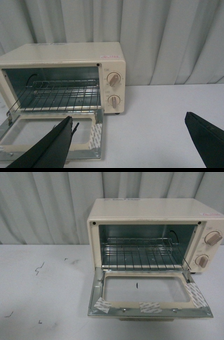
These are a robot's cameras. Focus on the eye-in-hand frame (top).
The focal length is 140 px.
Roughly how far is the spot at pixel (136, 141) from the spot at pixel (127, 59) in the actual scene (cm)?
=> Around 28.2 cm
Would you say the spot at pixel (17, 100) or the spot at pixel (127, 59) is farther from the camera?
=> The spot at pixel (127, 59)
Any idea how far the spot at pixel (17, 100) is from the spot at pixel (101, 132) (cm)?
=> Around 25.0 cm
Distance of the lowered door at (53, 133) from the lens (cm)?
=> Around 8.0 cm
